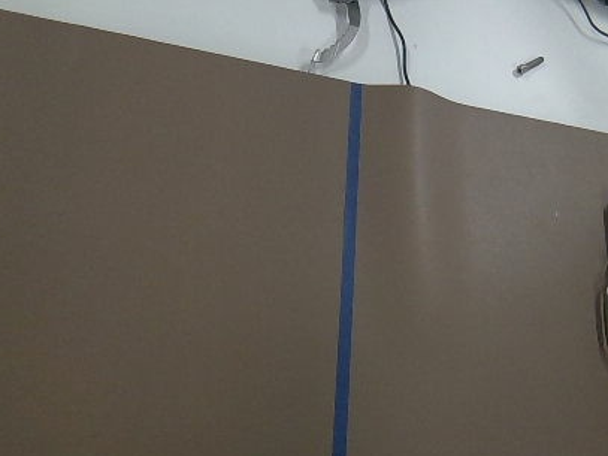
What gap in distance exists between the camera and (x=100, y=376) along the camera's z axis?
1.562 feet

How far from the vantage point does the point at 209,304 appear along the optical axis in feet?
1.674

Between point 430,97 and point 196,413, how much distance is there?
339mm

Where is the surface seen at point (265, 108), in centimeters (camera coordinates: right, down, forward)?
(-3.2, -10.0, 58.7)

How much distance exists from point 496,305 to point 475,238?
60 millimetres

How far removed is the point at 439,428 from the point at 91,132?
13.59 inches

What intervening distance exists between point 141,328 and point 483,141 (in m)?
0.336

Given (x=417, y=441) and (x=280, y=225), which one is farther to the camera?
(x=280, y=225)

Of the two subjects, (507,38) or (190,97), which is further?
(507,38)

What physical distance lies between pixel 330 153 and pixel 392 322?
0.496ft

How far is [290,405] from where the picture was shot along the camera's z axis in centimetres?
49.2

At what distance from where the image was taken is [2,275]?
0.491 metres

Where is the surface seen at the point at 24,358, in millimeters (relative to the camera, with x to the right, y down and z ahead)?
(-183, 86, 472)

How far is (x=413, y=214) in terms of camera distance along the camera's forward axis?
574 millimetres

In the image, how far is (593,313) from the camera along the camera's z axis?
22.45 inches

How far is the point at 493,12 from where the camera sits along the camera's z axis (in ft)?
2.739

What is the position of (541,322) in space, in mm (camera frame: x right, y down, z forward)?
(195, 77, 558)

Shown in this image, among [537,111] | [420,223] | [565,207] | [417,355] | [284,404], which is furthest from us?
[537,111]

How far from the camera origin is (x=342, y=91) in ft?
2.002

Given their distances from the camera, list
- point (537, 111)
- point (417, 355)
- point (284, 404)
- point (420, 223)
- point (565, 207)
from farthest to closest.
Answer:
1. point (537, 111)
2. point (565, 207)
3. point (420, 223)
4. point (417, 355)
5. point (284, 404)

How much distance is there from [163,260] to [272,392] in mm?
124

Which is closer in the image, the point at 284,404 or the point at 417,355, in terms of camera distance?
the point at 284,404

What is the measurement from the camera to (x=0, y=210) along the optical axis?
1.669ft
